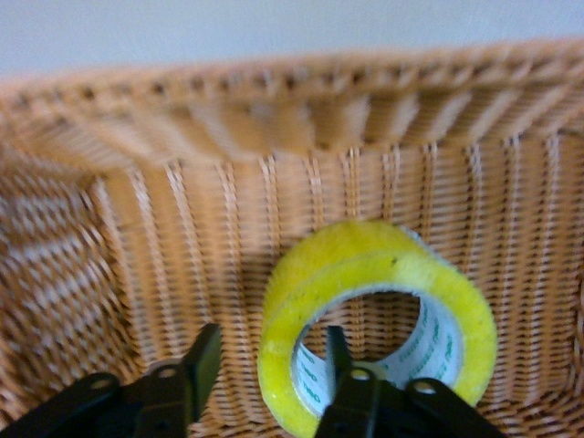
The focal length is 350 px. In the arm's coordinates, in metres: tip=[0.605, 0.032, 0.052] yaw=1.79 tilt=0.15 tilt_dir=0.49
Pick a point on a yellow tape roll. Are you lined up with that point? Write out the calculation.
Yellow tape roll: pixel (351, 259)
Spot straight below the gripper: (272, 356)
Offset right in the picture ≈ 0.035 m
Offset up in the picture ≈ 0.047 m
Picture right, in the arm's axes = (cos(yaw), sin(yaw)) = (cos(1.79), sin(1.79)) = (-0.217, 0.976)
Picture up, in the arm's axes = (-sin(yaw), cos(yaw)) = (-0.976, -0.217)
Move = offset right × picture right + offset up × picture up = 0.035 × (-0.217, 0.976) + 0.047 × (-0.976, -0.217) = (-0.053, 0.024) m
New position = tip + move = (0.605, 0.032) + (-0.053, 0.024) = (0.552, 0.056) m
Distance to move = √((-0.053)² + 0.024²) = 0.058 m
Lined up (within 0.02 m)? 0.058 ≥ 0.02, so no
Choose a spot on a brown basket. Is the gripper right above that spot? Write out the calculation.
Brown basket: pixel (159, 189)
Spot straight below the gripper: (272, 356)
Offset right in the picture ≈ -0.059 m
Offset up in the picture ≈ 0.074 m
Picture right, in the arm's axes = (cos(yaw), sin(yaw)) = (cos(1.79), sin(1.79)) = (-0.217, 0.976)
Picture up, in the arm's axes = (-sin(yaw), cos(yaw)) = (-0.976, -0.217)
Move = offset right × picture right + offset up × picture up = -0.059 × (-0.217, 0.976) + 0.074 × (-0.976, -0.217) = (-0.059, -0.074) m
New position = tip + move = (0.605, 0.032) + (-0.059, -0.074) = (0.546, -0.042) m
Distance to move = √((-0.059)² + (-0.074)²) = 0.095 m
Lined up (within 0.02 m)? 0.095 ≥ 0.02, so no
